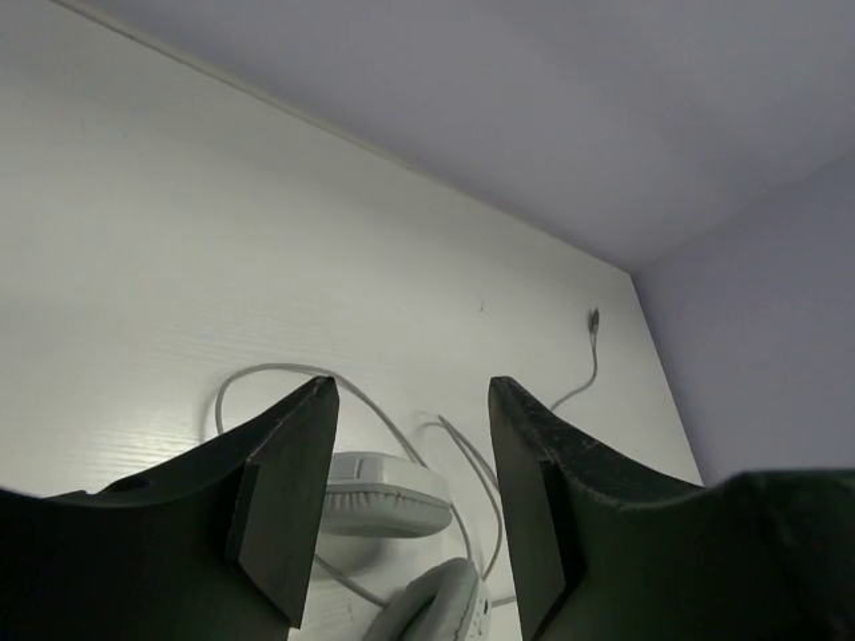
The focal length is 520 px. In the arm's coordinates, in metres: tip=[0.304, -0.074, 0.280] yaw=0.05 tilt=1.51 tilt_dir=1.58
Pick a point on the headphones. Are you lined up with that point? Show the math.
Headphones: at (381, 494)
Going straight down, the gripper lands at: (154, 550)
Offset right in the picture ≈ 0.111 m
Offset up in the picture ≈ 0.036 m
Picture right, in the arm's axes = (cos(yaw), sin(yaw)) = (cos(0.05), sin(0.05)) = (0.999, 0.050)
Picture up, in the arm's axes = (-sin(yaw), cos(yaw)) = (-0.050, 0.999)
Move = offset right × picture right + offset up × picture up = 0.111 × (0.999, 0.050) + 0.036 × (-0.050, 0.999) = (0.109, 0.042) m
New position = tip + move = (0.304, -0.074) + (0.109, 0.042) = (0.413, -0.032) m
Distance to move = √(0.109² + 0.042²) = 0.117 m
Lined up (within 0.02 m)? 0.117 ≥ 0.02, so no
